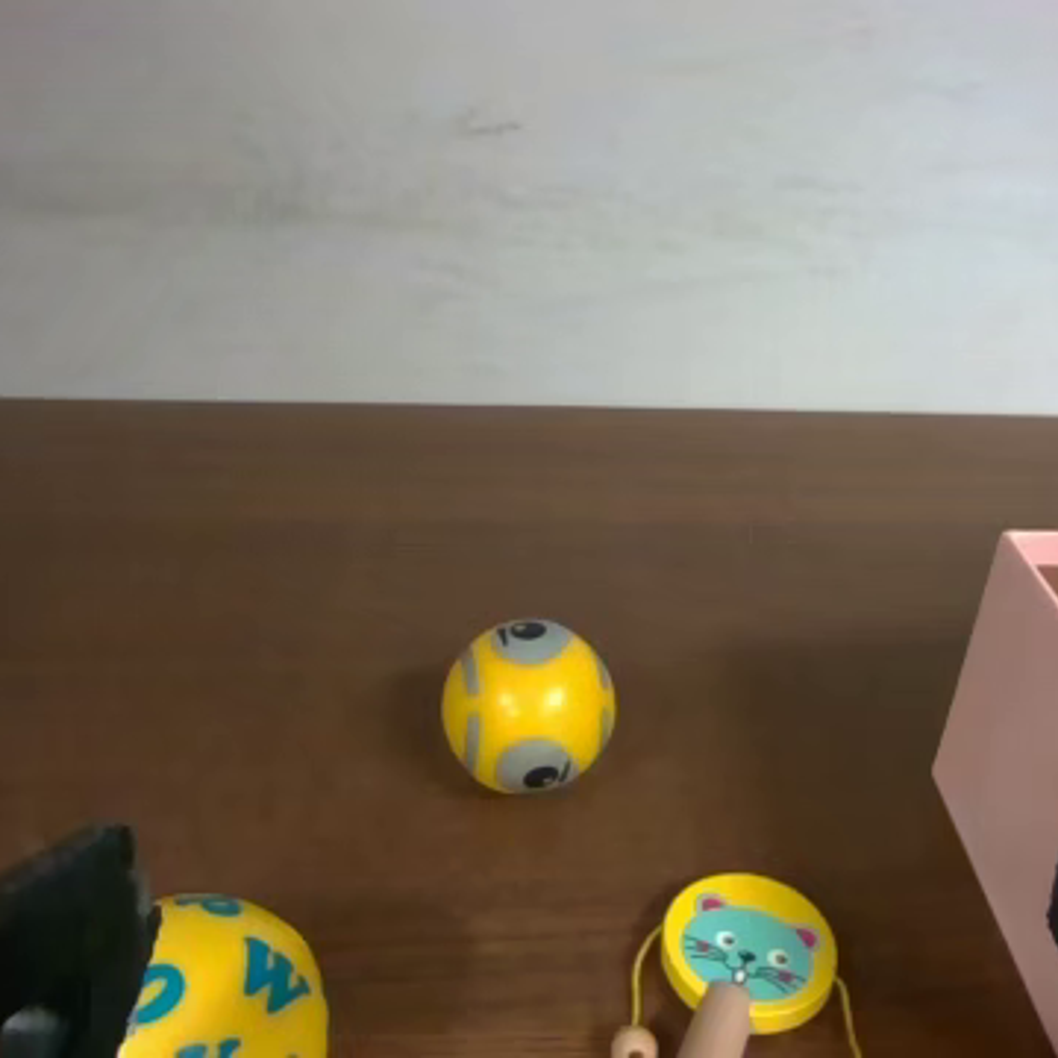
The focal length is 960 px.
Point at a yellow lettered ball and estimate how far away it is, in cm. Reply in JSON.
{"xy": [527, 703], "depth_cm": 30.5}
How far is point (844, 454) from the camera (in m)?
0.581
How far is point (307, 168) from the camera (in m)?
0.544
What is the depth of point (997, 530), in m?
0.509
